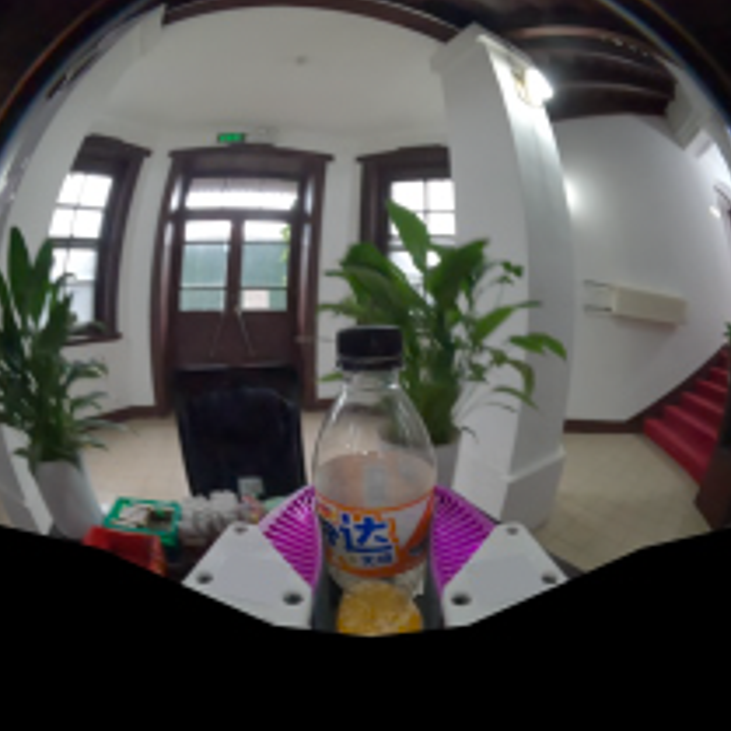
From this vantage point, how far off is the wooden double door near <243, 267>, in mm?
around 3207 millimetres
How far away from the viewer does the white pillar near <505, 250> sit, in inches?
around 42.2 inches
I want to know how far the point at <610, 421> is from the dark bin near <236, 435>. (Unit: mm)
around 3417 millimetres
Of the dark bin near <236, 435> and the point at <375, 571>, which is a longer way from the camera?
the dark bin near <236, 435>
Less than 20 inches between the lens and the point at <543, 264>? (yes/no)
no
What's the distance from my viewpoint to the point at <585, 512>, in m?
around 1.283 metres
